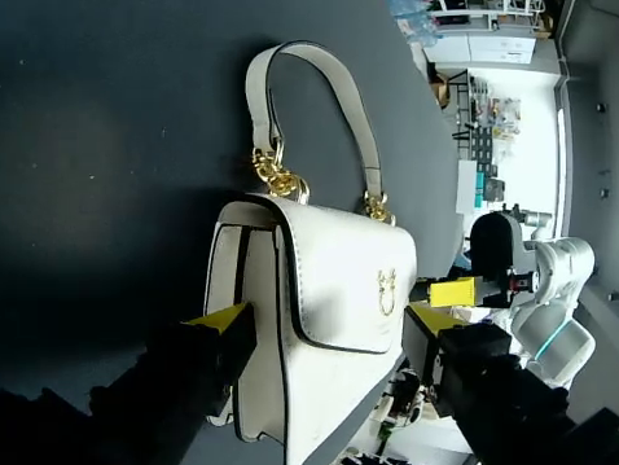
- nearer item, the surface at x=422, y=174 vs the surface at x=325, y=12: the surface at x=325, y=12
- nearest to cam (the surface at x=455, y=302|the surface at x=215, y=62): the surface at x=215, y=62
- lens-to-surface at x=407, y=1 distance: 206.1 cm
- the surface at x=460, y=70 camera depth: 393.9 cm
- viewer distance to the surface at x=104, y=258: 8.7 cm
